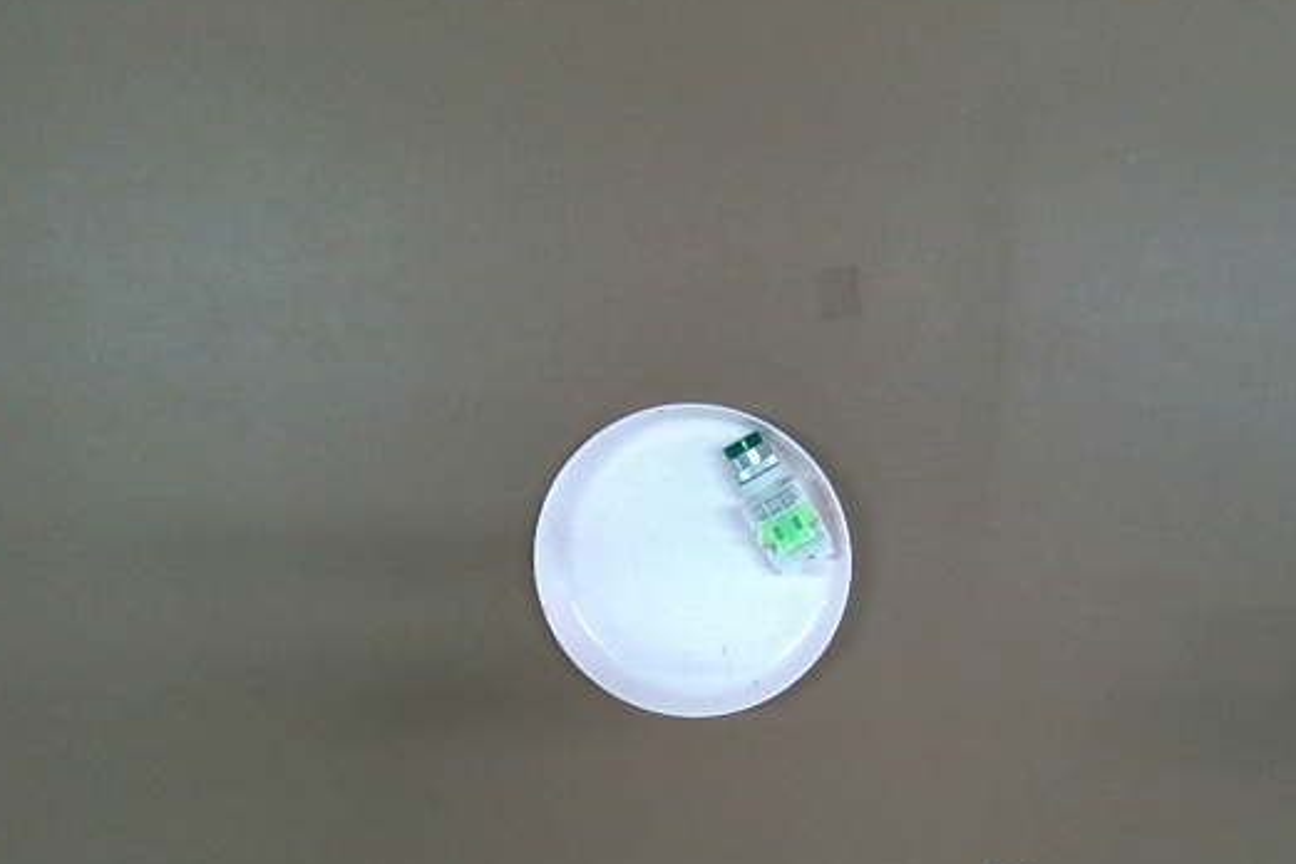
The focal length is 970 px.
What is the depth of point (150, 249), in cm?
56.4
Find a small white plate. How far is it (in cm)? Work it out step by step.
Position in the image: (666, 602)
Opposite edges: (535, 561), (850, 561)
Size in pixels = 850 - 535 = 315 px
Real size ≈ 18.5 cm
Distance = focal length * real size / size in pixels = 970 * 18.5 / 315 = 57.0 cm
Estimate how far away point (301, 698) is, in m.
0.60
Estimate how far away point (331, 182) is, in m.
0.56
